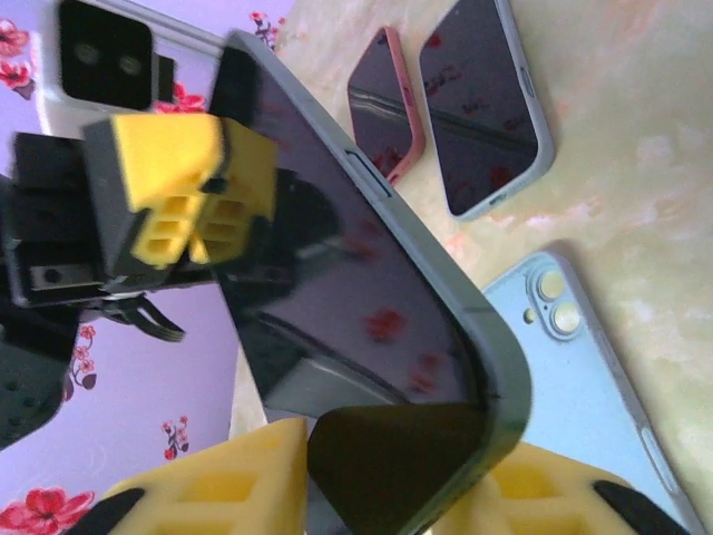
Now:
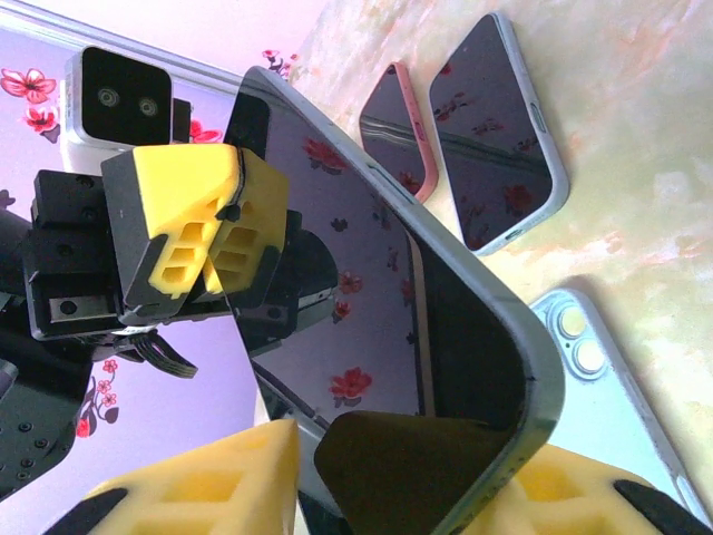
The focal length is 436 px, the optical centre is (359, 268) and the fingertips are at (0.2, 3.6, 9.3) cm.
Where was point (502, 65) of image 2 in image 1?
[494, 29]
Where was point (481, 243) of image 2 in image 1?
[465, 207]
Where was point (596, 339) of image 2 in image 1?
[574, 301]
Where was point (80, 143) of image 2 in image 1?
[58, 101]
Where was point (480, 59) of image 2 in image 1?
[472, 24]
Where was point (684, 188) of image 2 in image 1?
[666, 152]
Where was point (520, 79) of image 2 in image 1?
[511, 43]
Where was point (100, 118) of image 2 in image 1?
[79, 77]
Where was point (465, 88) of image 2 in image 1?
[454, 59]
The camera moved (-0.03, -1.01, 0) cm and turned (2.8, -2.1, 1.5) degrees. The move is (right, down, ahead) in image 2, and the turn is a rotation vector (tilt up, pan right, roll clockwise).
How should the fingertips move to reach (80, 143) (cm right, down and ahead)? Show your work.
Same point in image 1: (58, 101)
Lens distortion: small
Without the rotation = (58, 101) rotated by (-2.8, 2.1, -1.5) degrees = (82, 136)
Shift in y = 136 - 143 = -7 px, too small to triangulate
Estimated depth ≈ 19.9 cm
Right of the camera ≈ -12.9 cm
Down from the camera ≈ -5.8 cm
From the fingertips = (right, down, depth) - fingertips = (-12.9, -5.8, 19.9) - (0.2, 3.6, 9.3) = (-13.1, -9.4, 10.6) cm
Would closing now pinch that exact spot? no
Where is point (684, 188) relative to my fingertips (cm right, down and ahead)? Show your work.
Same point in image 1: (666, 152)
Lens distortion: small
Without the rotation = (666, 152) rotated by (-2.8, 2.1, -1.5) degrees = (684, 163)
Shift in y = 163 - 188 = -25 px
Pixels from centre = 163 - 268 = -105 px
Depth = (focal length × move down - pixels from centre × move ahead) / shift = (436 × (-1.01) - (-105) × 0) / (-25) = (-440.36 - 0) / (-25) = -440.36 / (-25) = 17.6 cm
Right of the camera ≈ 13.3 cm
Down from the camera ≈ -3.3 cm
From the fingertips = (right, down, depth) - fingertips = (13.3, -3.3, 17.6) - (0.2, 3.6, 9.3) = (13.1, -6.9, 8.3) cm
Would closing now pinch that exact spot? no
